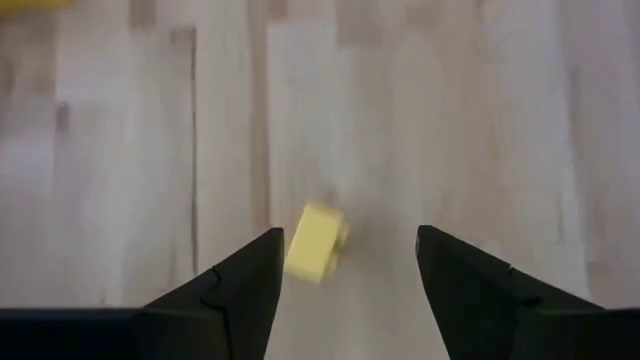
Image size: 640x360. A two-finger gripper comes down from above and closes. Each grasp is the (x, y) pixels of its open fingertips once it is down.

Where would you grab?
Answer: [[278, 231], [353, 251]]

